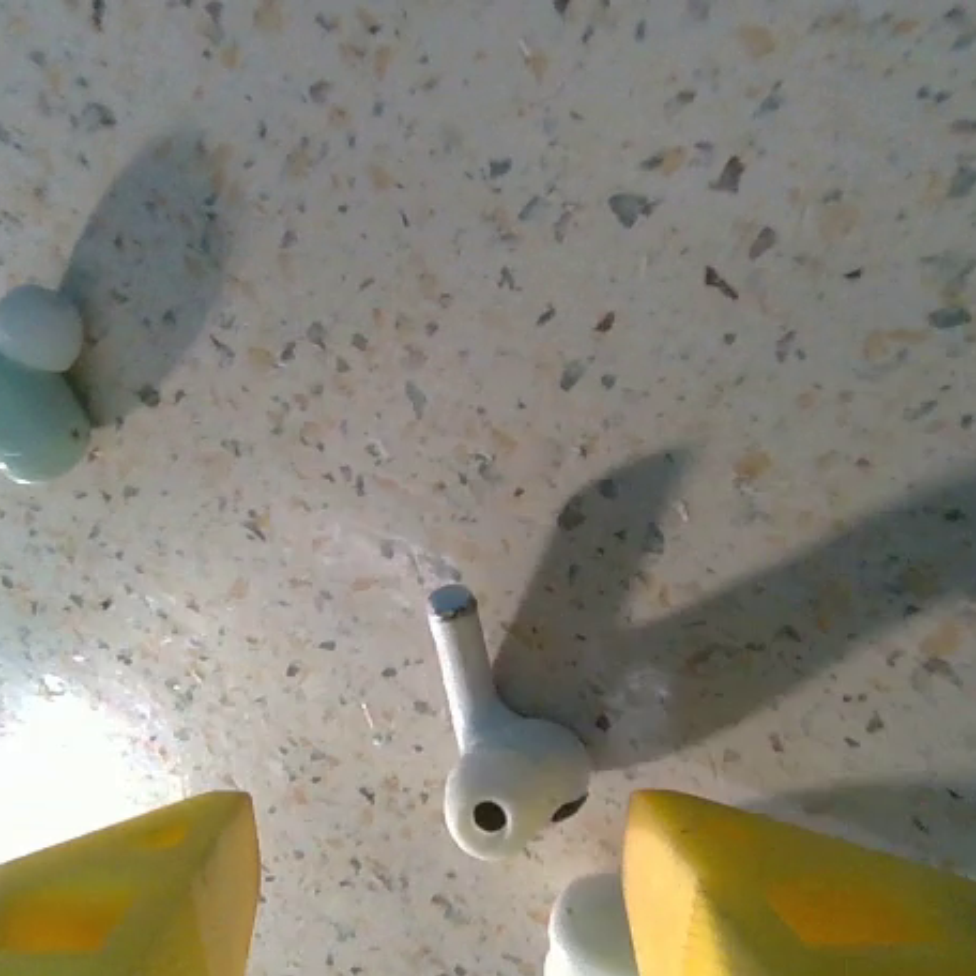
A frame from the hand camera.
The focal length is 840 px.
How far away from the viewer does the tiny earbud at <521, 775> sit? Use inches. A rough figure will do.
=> Around 4 inches
